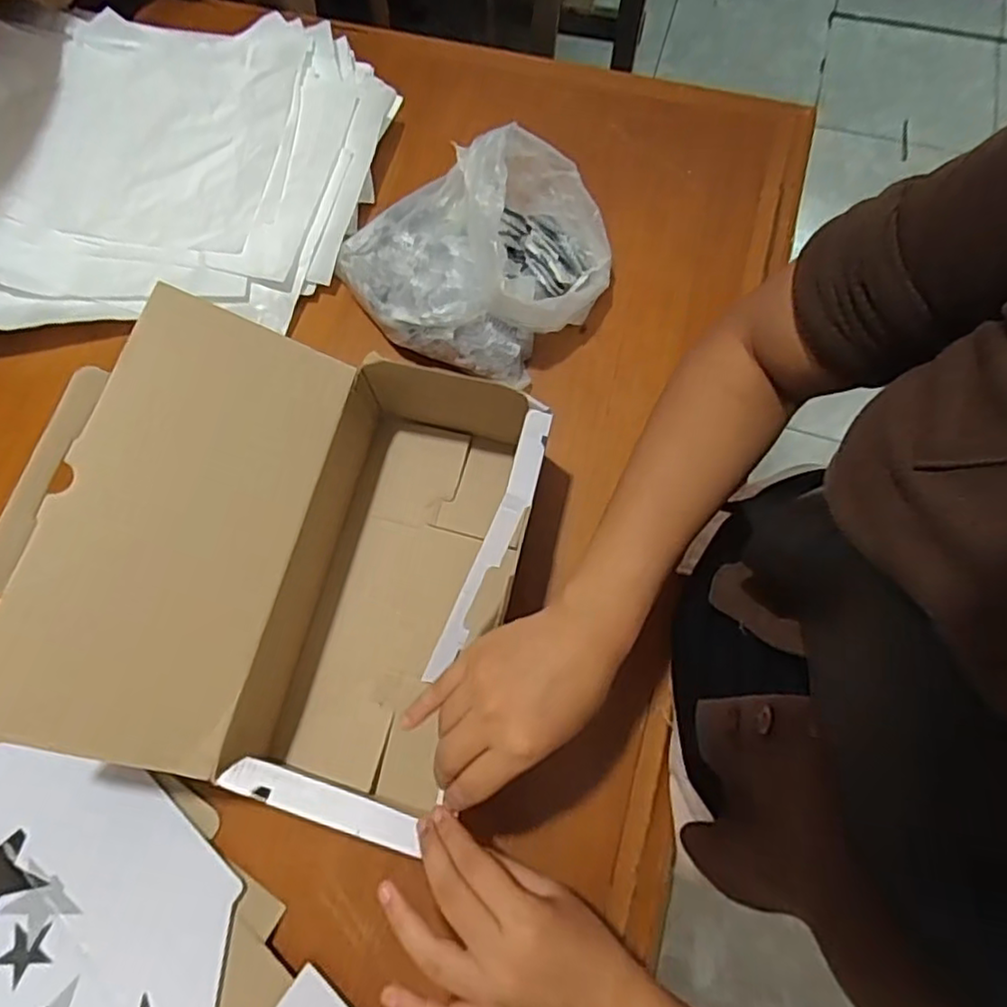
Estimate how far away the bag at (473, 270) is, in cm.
55.9
